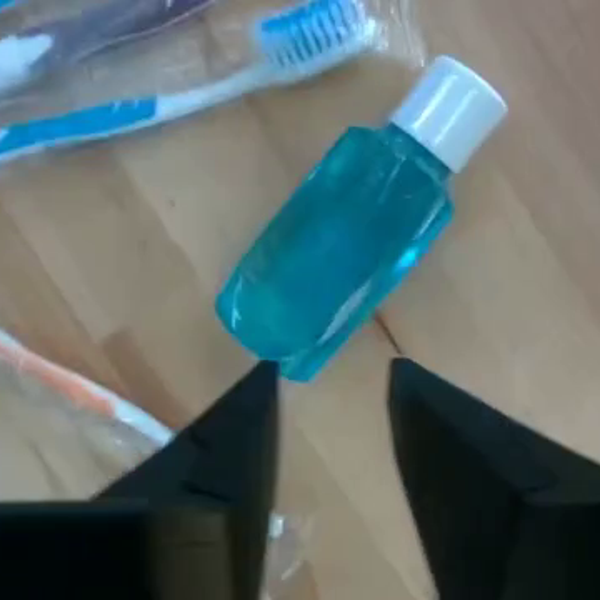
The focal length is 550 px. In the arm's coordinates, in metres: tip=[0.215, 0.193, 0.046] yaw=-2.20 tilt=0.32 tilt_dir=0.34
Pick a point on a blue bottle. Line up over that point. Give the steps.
Blue bottle: pixel (344, 250)
Spot straight below the gripper: (378, 323)
Offset right in the picture ≈ -0.006 m
Offset up in the picture ≈ 0.024 m
Picture right, in the arm's axes = (cos(yaw), sin(yaw)) = (cos(-2.20), sin(-2.20)) = (-0.589, -0.808)
Picture up, in the arm's axes = (-sin(yaw), cos(yaw)) = (0.808, -0.589)
Move = offset right × picture right + offset up × picture up = -0.006 × (-0.589, -0.808) + 0.024 × (0.808, -0.589) = (0.023, -0.009) m
New position = tip + move = (0.215, 0.193) + (0.023, -0.009) = (0.238, 0.184) m
Distance to move = √(0.023² + (-0.009)²) = 0.025 m
Lined up before the move (within 0.02 m)? 0.025 ≥ 0.02, so no
